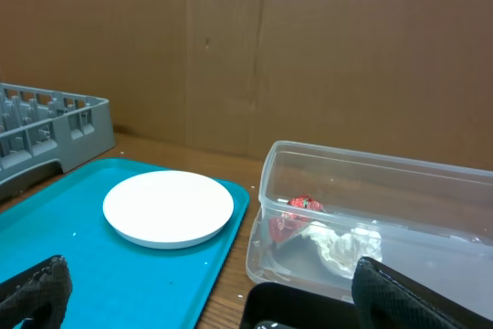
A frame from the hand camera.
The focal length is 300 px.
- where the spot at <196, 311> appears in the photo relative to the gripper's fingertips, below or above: below
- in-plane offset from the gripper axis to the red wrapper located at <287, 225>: right 0.078 m, then down 0.112 m
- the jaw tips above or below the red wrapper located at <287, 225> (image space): below
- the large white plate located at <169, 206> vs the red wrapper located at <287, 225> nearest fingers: the red wrapper
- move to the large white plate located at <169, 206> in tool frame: left 0.063 m, then down 0.173 m, then forward 0.307 m
